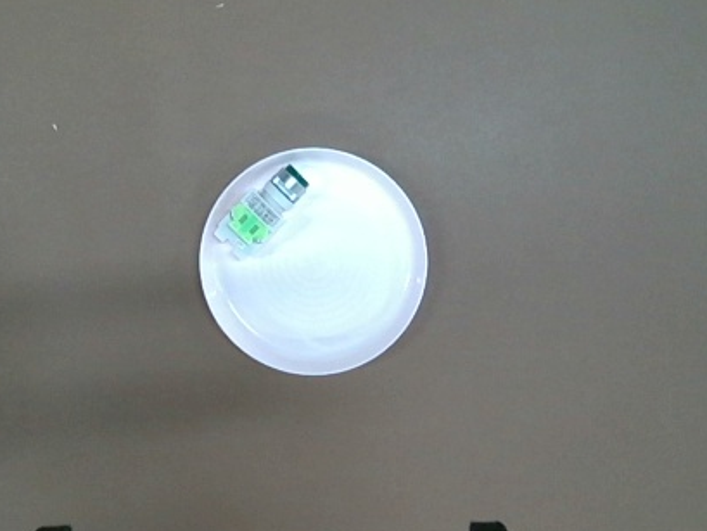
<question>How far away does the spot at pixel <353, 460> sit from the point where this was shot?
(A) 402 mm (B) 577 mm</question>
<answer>(B) 577 mm</answer>
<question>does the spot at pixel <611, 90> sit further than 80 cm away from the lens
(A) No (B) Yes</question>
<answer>(A) No</answer>
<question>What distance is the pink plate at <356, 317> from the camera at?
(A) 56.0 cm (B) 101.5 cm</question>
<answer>(A) 56.0 cm</answer>
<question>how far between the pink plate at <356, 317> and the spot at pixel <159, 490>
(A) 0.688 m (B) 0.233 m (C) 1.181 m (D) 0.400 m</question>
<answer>(B) 0.233 m</answer>
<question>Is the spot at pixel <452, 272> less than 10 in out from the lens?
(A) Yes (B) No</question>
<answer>(B) No</answer>
